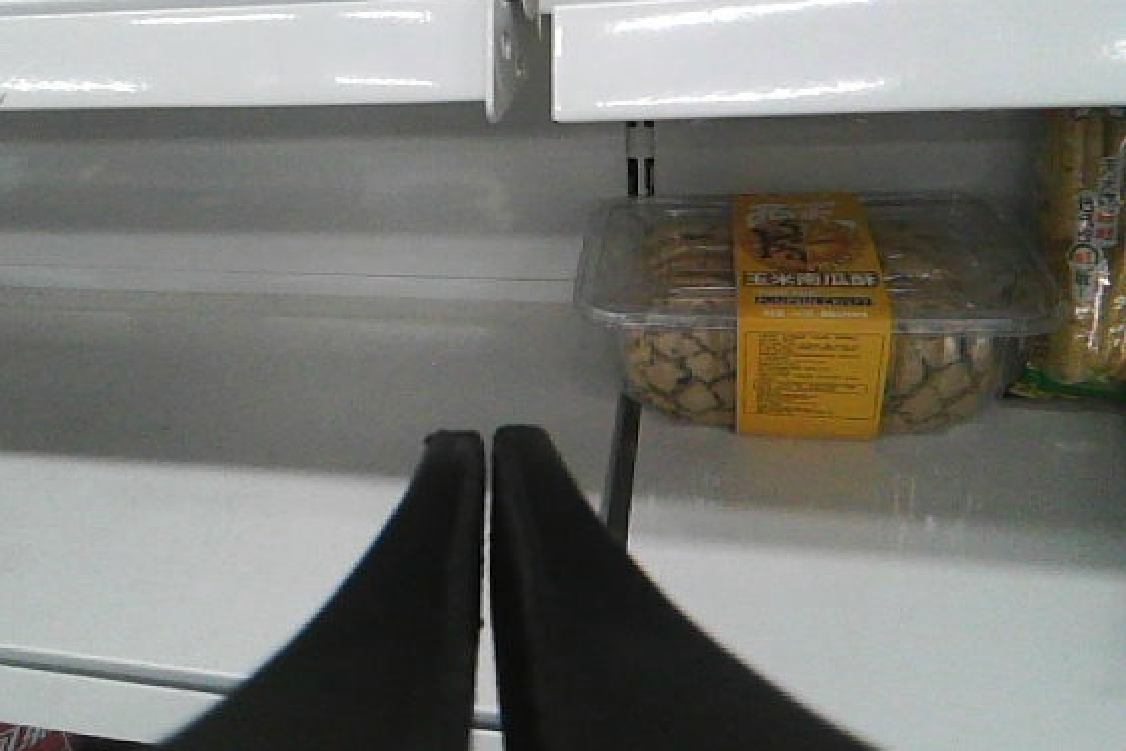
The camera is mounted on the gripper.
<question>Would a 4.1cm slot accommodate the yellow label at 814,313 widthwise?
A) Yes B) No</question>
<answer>B</answer>
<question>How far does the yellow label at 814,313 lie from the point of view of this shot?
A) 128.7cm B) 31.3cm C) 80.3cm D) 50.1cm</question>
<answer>D</answer>
